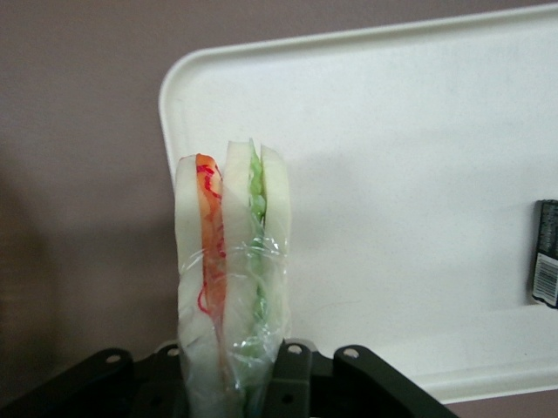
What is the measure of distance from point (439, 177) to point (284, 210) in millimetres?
157

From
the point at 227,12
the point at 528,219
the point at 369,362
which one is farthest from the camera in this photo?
the point at 528,219

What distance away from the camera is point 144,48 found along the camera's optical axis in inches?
8.56

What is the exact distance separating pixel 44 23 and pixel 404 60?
0.758 ft

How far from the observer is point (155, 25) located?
215 mm

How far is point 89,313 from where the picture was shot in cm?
24.7

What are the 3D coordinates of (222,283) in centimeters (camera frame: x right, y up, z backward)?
(-1.9, -2.2, -10.9)

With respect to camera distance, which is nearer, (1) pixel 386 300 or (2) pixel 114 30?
(2) pixel 114 30

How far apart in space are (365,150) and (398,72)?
54 mm

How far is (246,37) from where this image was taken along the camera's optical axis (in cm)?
21.8

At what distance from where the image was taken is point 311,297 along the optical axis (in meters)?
0.248

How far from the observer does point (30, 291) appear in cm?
24.3

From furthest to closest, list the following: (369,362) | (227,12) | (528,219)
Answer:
(528,219) → (227,12) → (369,362)

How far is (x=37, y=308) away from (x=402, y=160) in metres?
0.282

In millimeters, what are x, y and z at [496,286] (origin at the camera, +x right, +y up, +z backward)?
(160, -55, -250)

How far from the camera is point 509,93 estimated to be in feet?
0.741

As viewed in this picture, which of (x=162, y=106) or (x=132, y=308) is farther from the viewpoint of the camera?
(x=132, y=308)

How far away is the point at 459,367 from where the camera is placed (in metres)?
0.261

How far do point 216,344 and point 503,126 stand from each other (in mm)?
236

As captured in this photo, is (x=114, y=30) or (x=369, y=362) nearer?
(x=369, y=362)

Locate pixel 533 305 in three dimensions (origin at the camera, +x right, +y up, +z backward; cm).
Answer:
(19.0, -6.9, -25.4)

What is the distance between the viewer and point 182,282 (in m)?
0.113

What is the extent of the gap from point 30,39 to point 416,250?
0.293 m
